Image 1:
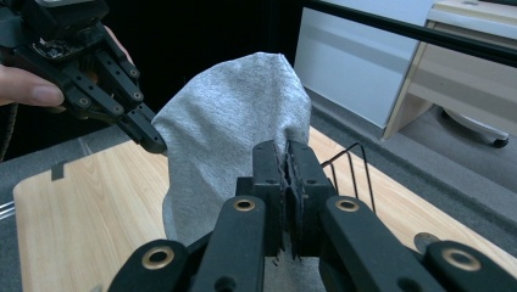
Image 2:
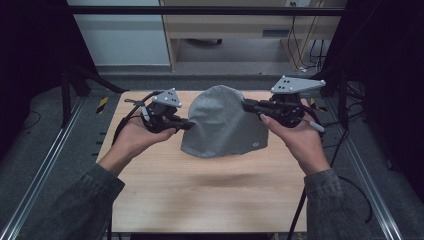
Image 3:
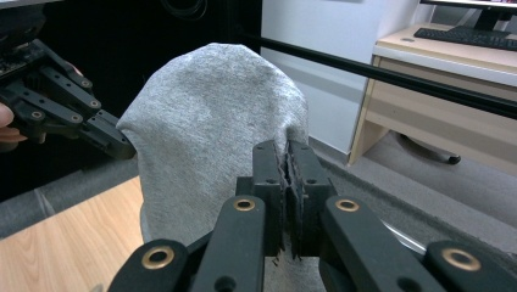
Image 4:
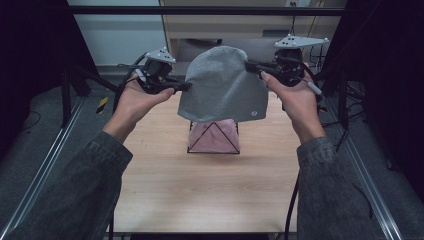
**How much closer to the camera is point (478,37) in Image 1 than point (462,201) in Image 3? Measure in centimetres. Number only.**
34.2

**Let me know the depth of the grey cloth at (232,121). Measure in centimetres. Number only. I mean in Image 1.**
15.9

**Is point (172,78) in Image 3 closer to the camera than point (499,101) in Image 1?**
Yep.

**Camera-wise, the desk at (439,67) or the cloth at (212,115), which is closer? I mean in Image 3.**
cloth

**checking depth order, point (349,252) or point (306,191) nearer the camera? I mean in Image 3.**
point (349,252)

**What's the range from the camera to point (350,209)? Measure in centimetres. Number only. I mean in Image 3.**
6.6

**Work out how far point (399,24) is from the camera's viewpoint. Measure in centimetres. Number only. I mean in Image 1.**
96.4

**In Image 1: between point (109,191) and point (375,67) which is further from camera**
point (375,67)

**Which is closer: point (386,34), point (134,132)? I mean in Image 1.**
point (134,132)

